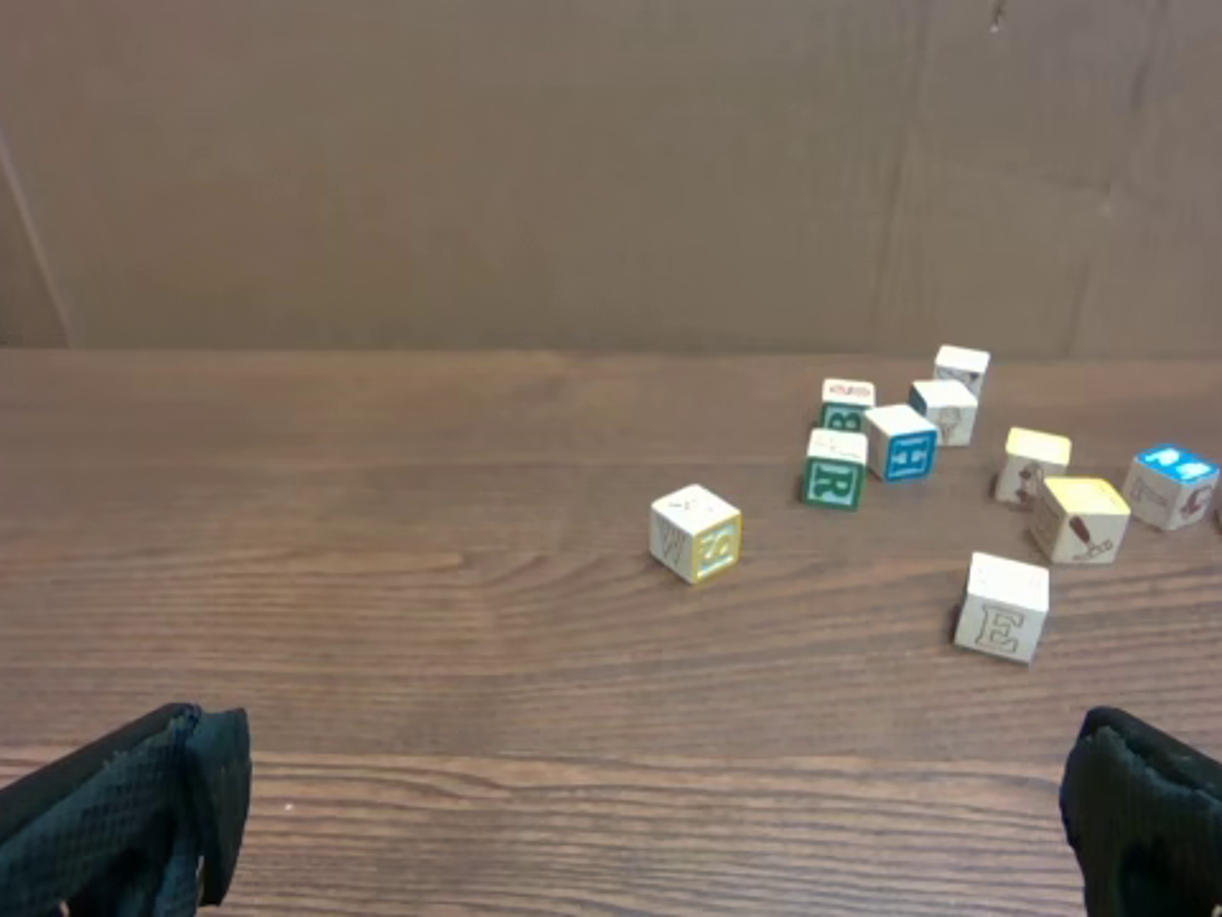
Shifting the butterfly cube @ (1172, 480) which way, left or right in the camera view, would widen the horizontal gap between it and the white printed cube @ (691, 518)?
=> Right.
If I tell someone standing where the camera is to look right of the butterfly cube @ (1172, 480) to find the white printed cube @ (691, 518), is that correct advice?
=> No.
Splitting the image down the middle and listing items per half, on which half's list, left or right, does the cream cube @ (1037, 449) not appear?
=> Left.
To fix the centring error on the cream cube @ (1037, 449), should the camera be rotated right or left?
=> Right.
